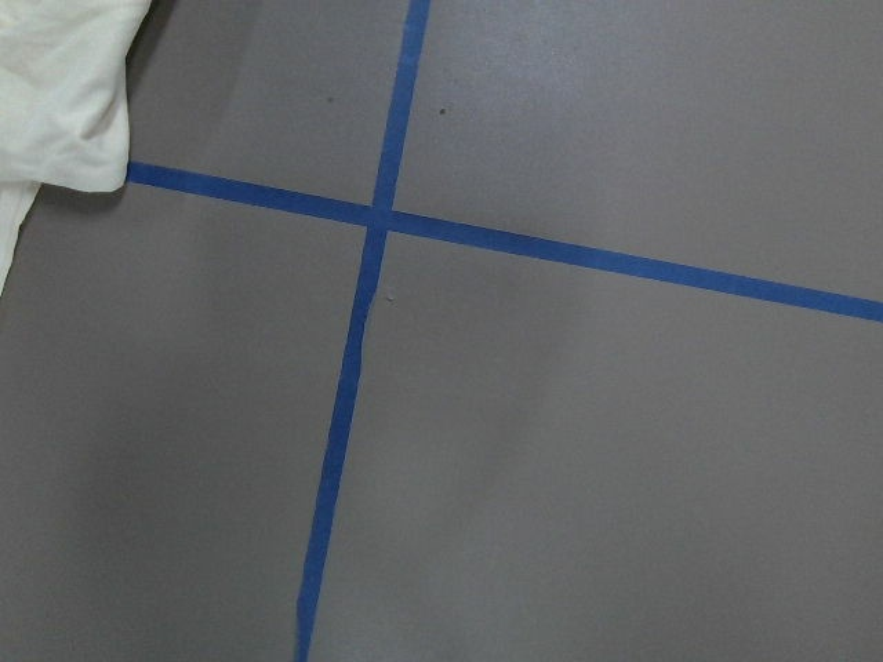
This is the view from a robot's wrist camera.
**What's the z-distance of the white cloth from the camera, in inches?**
about 10.7 inches

